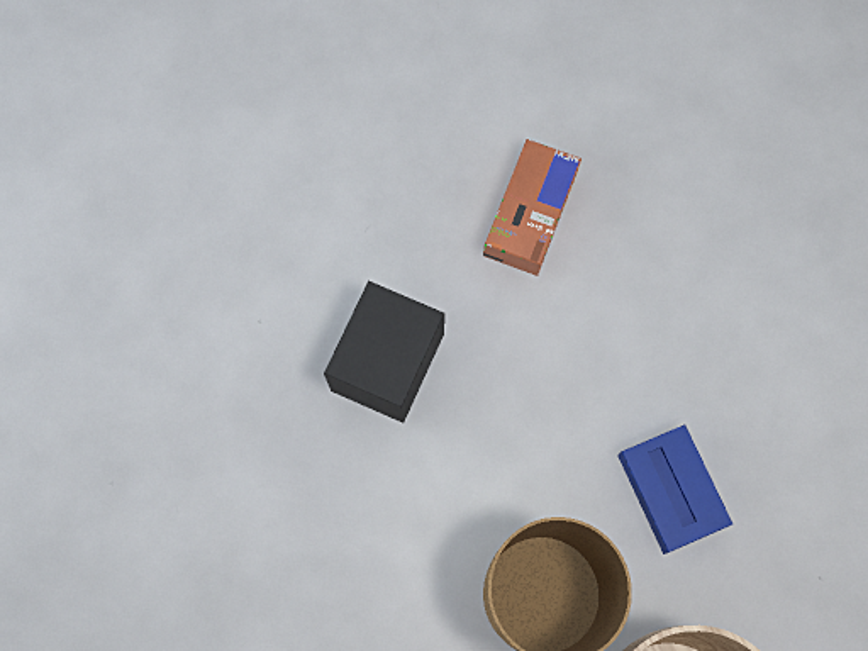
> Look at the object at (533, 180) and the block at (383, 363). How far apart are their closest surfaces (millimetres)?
55
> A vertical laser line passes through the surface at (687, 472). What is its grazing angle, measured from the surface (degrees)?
89
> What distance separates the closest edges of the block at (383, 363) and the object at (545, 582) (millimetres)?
91
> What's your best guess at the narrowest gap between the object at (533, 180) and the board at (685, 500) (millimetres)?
117
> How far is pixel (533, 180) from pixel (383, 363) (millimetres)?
149
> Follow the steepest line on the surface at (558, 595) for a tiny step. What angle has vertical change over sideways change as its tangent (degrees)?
0
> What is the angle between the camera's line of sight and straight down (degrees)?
15
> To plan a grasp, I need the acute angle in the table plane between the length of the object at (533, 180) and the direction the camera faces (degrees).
20
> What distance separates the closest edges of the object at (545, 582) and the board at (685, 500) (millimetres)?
40
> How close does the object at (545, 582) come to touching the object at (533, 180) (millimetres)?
154
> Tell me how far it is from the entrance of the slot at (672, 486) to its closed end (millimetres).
4
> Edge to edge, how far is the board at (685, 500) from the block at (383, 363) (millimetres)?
121
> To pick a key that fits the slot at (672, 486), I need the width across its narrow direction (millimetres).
9
